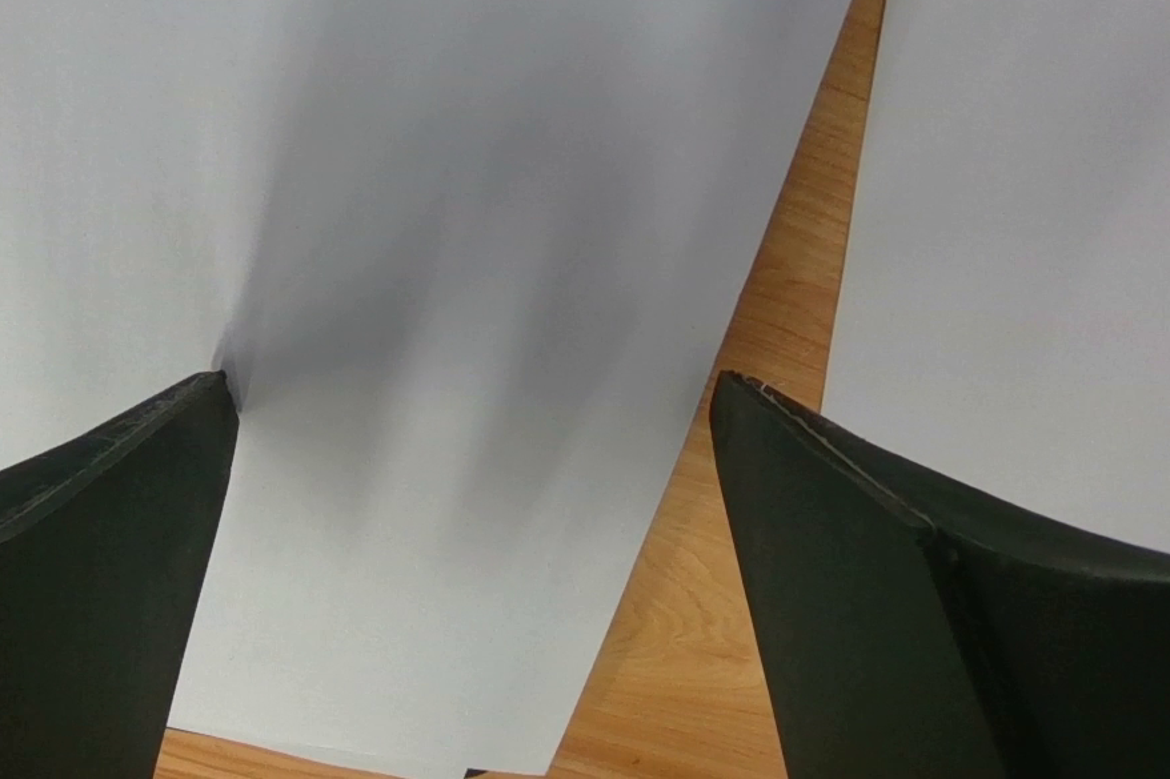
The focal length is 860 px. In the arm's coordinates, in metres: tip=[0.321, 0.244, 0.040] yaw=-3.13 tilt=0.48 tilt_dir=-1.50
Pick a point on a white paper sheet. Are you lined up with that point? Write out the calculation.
White paper sheet: pixel (1084, 341)
Going straight down, the gripper lands at: (472, 335)
Error right in the image ~ 0.119 m
Error up in the image ~ 0.000 m
Image right, in the arm's axes = (cos(yaw), sin(yaw)) = (cos(-3.13), sin(-3.13)) = (-1.000, -0.012)
Image up, in the arm's axes = (-sin(yaw), cos(yaw)) = (0.012, -1.000)
Move = error right * image right + error up * image up = 0.119 * (-1.000, -0.012) + 0.000 * (0.012, -1.000) = (-0.119, -0.001) m
Goal = tip + move = (0.321, 0.244) + (-0.119, -0.001) = (0.202, 0.243) m
Length of the move = sqrt((-0.119)**2 + (-0.001)**2) = 0.119 m
Lined up (within 0.02 m)? 0.119 >= 0.02, so no
